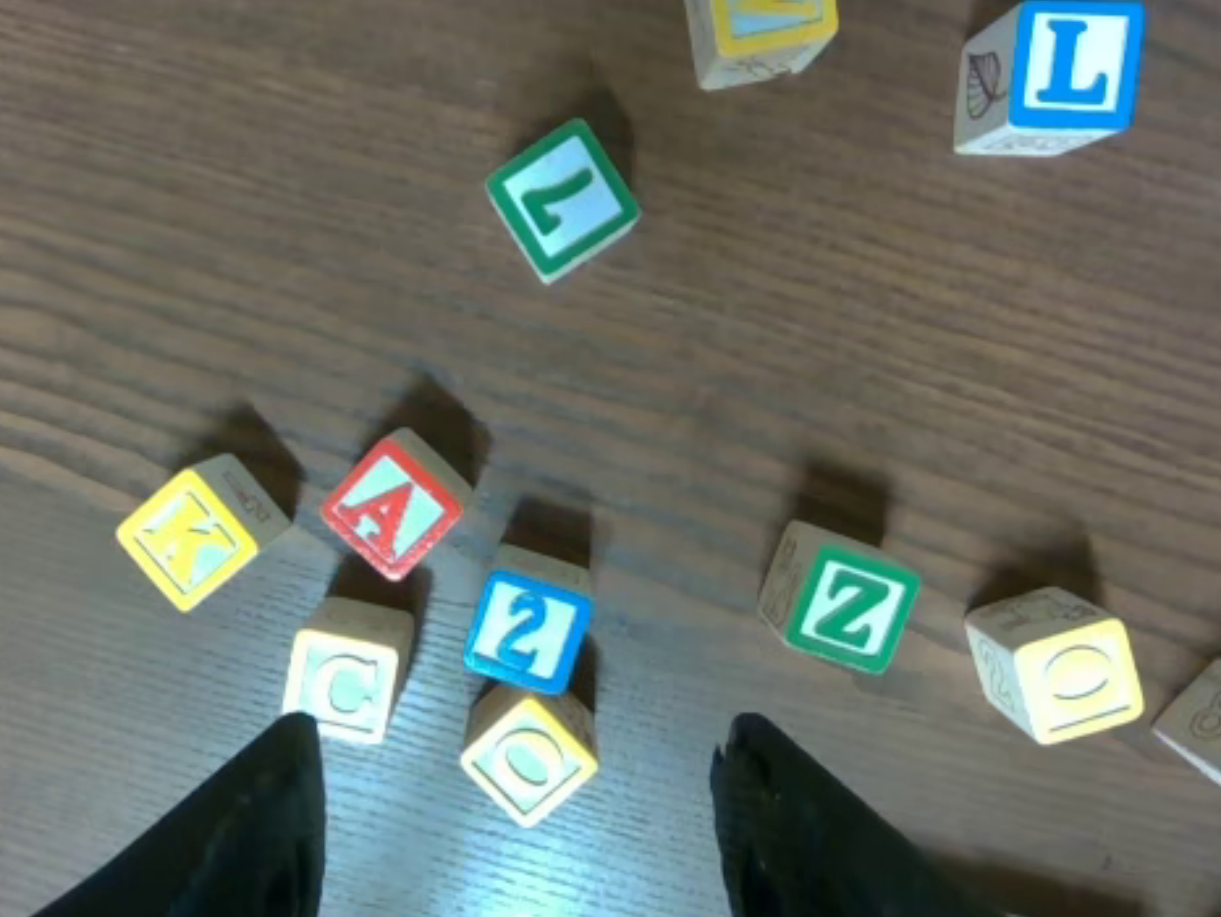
viewer distance to the yellow-faced cube located at <1049, 643>: 227 millimetres
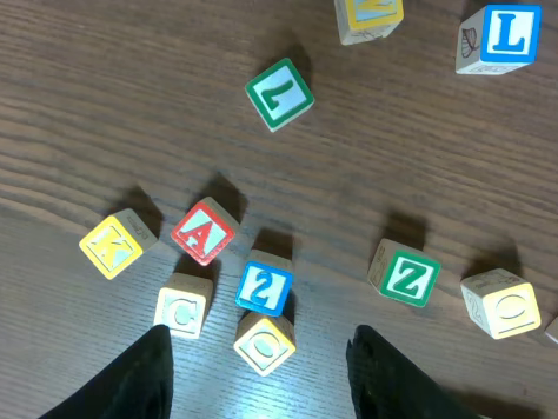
viewer distance to the yellow-faced cube located at <498, 293>: 227 millimetres
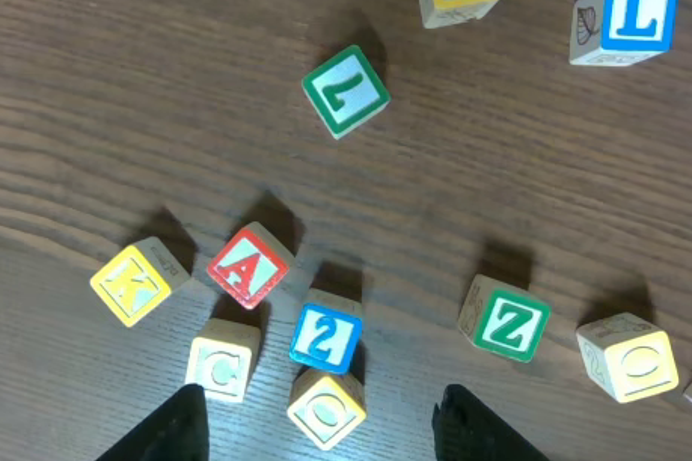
viewer distance to the wooden cube located at <623, 344>: 228 millimetres
